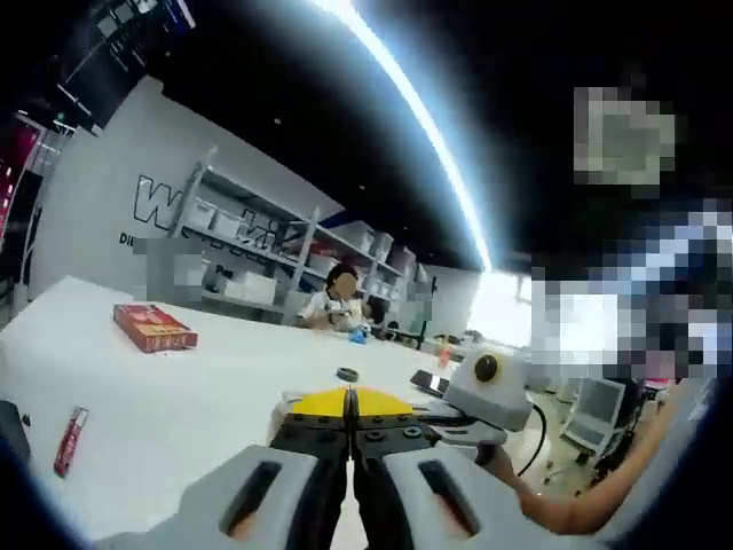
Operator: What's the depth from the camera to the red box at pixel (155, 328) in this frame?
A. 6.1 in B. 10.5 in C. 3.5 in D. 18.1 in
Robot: D.
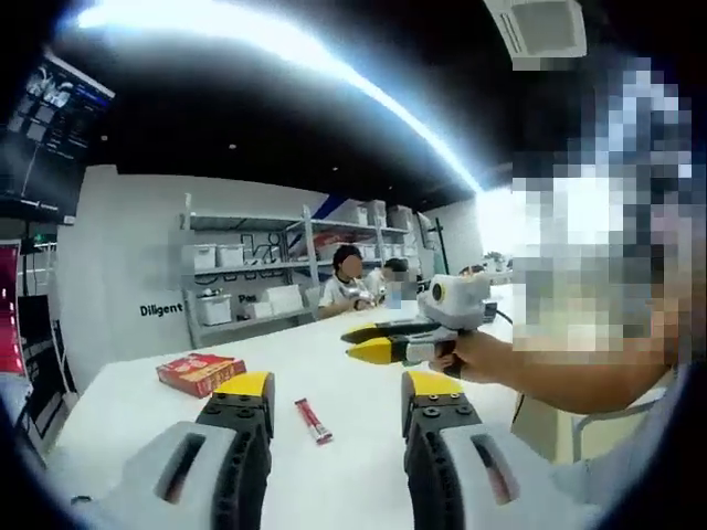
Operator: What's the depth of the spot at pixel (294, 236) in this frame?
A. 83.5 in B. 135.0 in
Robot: B.
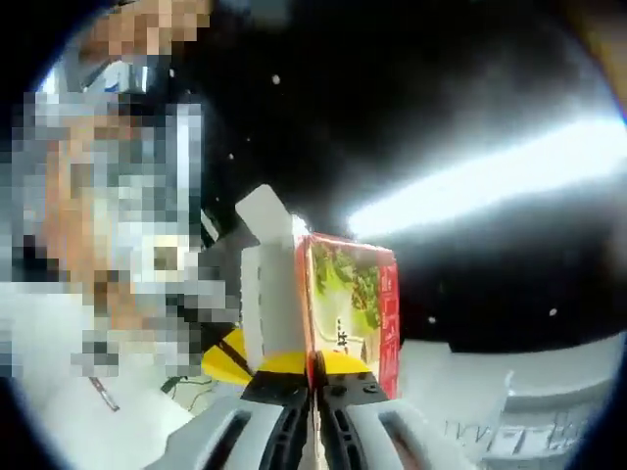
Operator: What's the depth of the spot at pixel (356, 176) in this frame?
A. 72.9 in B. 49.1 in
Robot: A.
